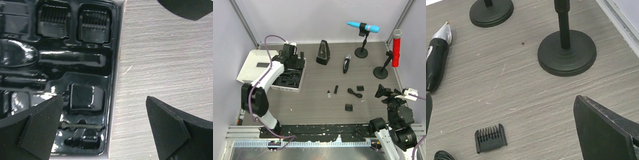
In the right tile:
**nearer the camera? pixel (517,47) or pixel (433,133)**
pixel (433,133)

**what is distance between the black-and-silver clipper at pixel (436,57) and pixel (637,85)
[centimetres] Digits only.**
37.6

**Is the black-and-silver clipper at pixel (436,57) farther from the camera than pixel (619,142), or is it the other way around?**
black-and-silver clipper at pixel (436,57)

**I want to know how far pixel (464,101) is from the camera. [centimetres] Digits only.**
49.0

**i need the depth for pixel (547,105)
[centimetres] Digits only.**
46.2

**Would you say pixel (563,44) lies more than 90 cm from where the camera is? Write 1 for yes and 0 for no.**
0

